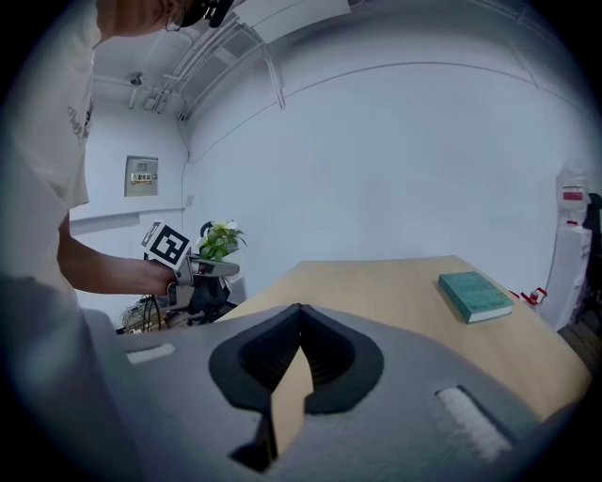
Prompt: Where in the image do you see a plant, and how far from the camera (in metres)? If something is missing from the image, reply 'can't see it'.
Response: (218, 239), 0.283 m

Prompt: Pixel (355, 210) and pixel (185, 171): how much farther off is the second one in metres?
Response: 0.767 m.

Prompt: Give me the depth of pixel (384, 288). (in metres)
Response: 0.473 m.

